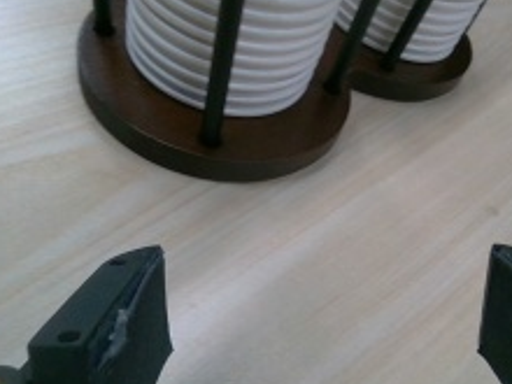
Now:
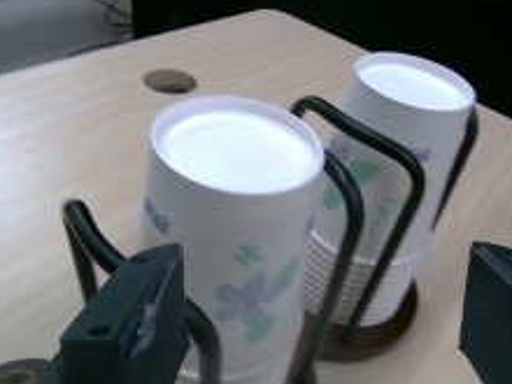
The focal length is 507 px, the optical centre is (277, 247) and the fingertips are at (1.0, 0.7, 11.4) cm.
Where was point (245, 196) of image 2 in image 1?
out of view
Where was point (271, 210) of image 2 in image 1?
out of view
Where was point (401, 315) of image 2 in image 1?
[450, 63]
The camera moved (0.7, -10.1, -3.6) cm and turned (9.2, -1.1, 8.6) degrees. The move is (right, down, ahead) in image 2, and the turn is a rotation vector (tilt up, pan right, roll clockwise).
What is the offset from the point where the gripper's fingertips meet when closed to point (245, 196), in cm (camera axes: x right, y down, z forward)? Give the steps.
Same point in image 1: out of view, so can't triangulate
Depth ≈ 13.9 cm
Right of the camera = (x - centre x) × depth / focal length = (245 - 277) × 13.9 / 507 = -0.9 cm
Down from the camera = (y - centre y) × depth / focal length = (196 - 247) × 13.9 / 507 = -1.4 cm
From the fingertips = (right, down, depth) - fingertips = (-0.9, -1.4, 13.9) - (1.0, 0.7, 11.4) = (-1.9, -2.1, 2.5) cm
Would closing now pinch that exact spot? no
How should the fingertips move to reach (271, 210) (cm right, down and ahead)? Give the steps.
Same point in image 1: out of view, so can't triangulate
Depth ≈ 14.5 cm
Right of the camera = (x - centre x) × depth / focal length = (271 - 277) × 14.5 / 507 = -0.2 cm
Down from the camera = (y - centre y) × depth / focal length = (210 - 247) × 14.5 / 507 = -1.1 cm
From the fingertips = (right, down, depth) - fingertips = (-0.2, -1.1, 14.5) - (1.0, 0.7, 11.4) = (-1.2, -1.8, 3.1) cm
Would closing now pinch that exact spot? no
